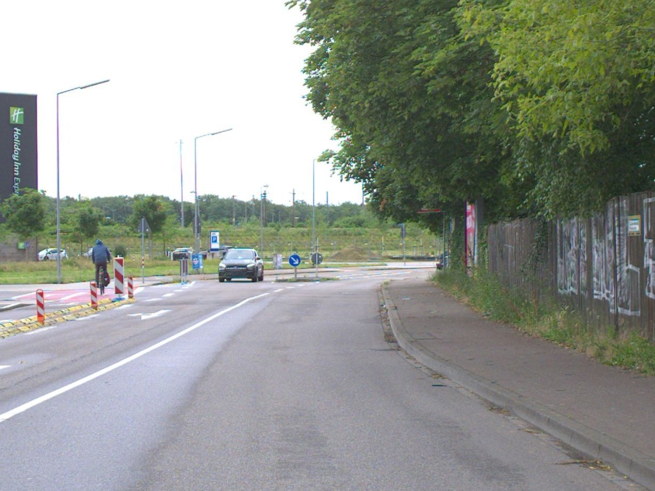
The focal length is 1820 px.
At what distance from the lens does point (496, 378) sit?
20.6m

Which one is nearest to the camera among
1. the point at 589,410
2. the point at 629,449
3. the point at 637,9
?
the point at 637,9

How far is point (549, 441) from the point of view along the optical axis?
1532 cm

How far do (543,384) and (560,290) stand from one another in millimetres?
14453

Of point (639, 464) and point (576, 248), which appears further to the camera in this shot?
point (576, 248)

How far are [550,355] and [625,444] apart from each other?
412 inches

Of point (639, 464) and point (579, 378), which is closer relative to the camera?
point (639, 464)

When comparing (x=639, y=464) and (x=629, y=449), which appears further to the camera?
(x=629, y=449)

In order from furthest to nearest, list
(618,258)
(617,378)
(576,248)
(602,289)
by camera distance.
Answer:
(576,248) → (602,289) → (618,258) → (617,378)

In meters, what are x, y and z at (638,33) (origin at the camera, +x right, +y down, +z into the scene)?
(1.97, -1.33, 11.63)

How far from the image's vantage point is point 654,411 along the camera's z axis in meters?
16.4

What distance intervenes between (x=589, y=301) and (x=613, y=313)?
10.3 feet

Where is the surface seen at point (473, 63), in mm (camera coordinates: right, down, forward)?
(1590, -1974, 19969)

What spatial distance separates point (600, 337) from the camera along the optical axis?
2521cm

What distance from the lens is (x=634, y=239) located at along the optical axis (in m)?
23.8

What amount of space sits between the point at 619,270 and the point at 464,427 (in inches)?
375

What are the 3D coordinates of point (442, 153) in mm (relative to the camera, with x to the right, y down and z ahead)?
(1943, -1543, 30772)

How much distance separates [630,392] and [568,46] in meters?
6.55

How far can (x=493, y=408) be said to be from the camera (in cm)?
1825

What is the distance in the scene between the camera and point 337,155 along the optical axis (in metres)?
64.0

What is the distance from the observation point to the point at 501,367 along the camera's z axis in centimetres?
2246

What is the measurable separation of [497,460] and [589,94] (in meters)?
2.86

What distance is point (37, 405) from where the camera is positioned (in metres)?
18.4
